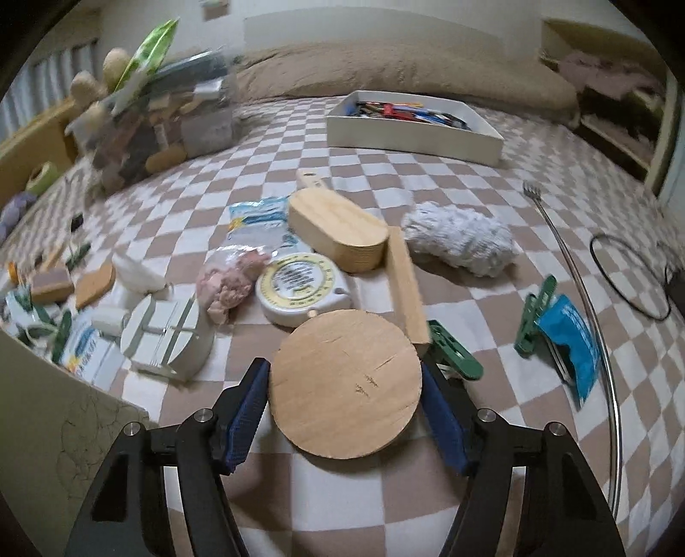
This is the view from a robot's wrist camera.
Question: Can you see whether the tape measure at <300, 287> or pixel <517, 237> is farther from the camera?
Answer: pixel <517, 237>

Question: Along the viewing direction, how far away is the white box at <411, 129>?
Answer: roughly 31.5 centimeters

Question: What's the camera depth reading for the round wooden disc at <345, 384>?
Answer: roughly 10.0 centimeters

Question: At what distance from the camera does pixel <326, 520> appear?
Answer: roughly 8.2 centimeters

Question: Looking at this photo, what's the depth of pixel <278, 375>?
Answer: roughly 10.7 centimeters

Question: Not the pixel distance, the real one: how far is pixel <237, 346> from the tape measure at <300, 287>?
Answer: roughly 5.1 centimeters

